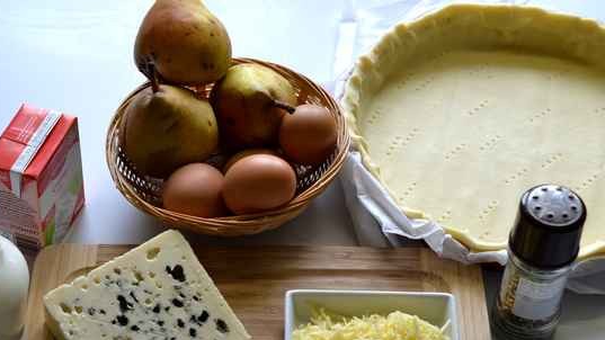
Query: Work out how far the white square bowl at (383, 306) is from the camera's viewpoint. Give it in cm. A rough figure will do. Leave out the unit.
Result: 103
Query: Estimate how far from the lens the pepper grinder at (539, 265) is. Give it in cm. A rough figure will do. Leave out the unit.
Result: 97
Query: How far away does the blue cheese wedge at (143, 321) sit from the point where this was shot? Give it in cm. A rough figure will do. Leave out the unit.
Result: 103
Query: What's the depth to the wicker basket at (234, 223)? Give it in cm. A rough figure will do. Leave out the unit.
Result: 105
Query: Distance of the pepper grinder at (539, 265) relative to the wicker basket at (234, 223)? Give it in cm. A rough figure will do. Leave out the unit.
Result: 23
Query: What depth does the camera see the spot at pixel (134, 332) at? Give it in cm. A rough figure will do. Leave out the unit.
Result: 102
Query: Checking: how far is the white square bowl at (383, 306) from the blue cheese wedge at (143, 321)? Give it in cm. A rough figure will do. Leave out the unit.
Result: 18
